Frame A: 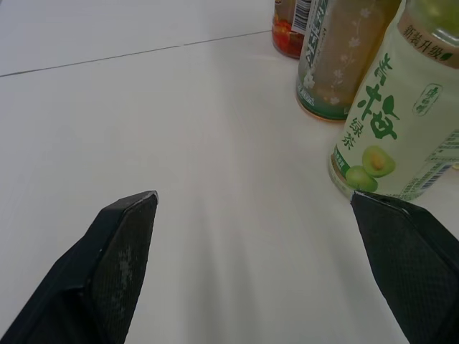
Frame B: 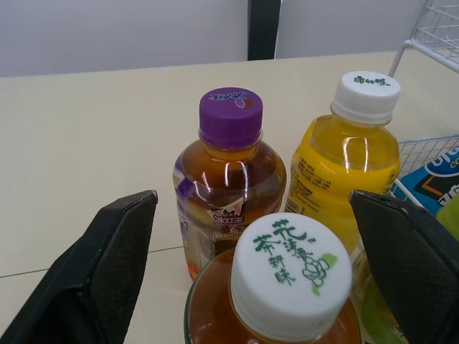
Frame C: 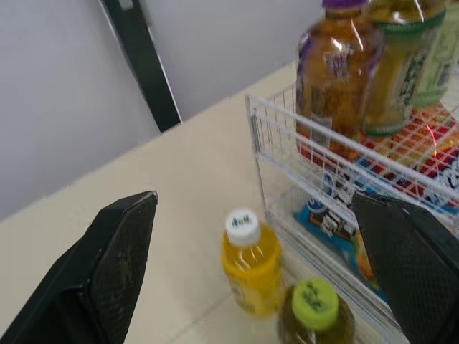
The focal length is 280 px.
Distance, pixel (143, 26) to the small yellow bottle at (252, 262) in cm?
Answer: 56.9 centimeters
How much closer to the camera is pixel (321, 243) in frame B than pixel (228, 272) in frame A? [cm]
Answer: 9.9 centimeters
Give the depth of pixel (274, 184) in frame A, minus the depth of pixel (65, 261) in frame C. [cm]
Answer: 14.0 centimeters
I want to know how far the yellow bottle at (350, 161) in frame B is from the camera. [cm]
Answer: 14.5 centimeters
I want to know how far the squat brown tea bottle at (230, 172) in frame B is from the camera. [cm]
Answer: 13.9 centimeters
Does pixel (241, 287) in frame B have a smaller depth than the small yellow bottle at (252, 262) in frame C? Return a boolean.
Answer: true
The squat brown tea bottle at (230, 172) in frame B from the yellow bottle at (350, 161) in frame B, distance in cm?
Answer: 6.3 centimeters
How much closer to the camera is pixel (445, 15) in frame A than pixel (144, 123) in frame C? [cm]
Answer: 66.6 centimeters
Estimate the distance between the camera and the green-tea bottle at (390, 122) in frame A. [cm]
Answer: 12.9 centimeters
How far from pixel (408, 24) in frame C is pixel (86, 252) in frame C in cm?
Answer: 26.7 centimeters
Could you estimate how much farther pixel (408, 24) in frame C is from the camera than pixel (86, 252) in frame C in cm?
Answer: 15.5 centimeters
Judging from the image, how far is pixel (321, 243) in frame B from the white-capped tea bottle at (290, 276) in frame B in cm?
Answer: 1.2 centimeters
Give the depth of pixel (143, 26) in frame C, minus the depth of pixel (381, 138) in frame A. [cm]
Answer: 46.4 centimeters
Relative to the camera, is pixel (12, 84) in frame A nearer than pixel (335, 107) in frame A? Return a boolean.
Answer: false
